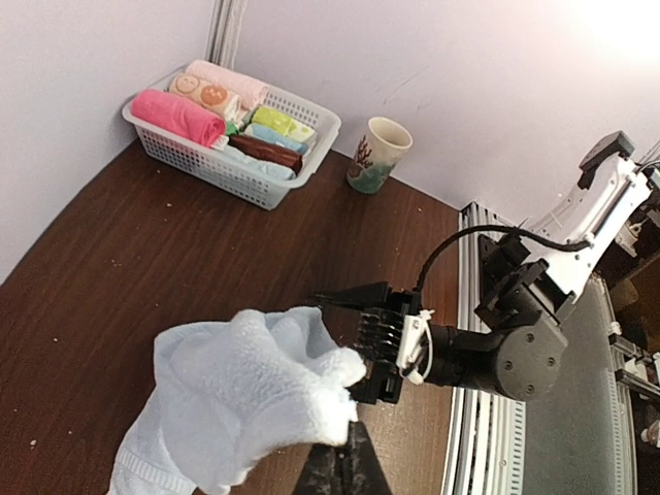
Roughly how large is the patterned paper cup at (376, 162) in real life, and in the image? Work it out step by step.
Physical span ≈ 15.8 cm
Opposite edges: (364, 193), (394, 122)
Span in pixels = √((394 − 364)² + (193 − 122)²) = 77 px
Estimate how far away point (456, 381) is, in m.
0.295
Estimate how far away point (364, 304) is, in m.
0.311
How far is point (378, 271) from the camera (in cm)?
59.8
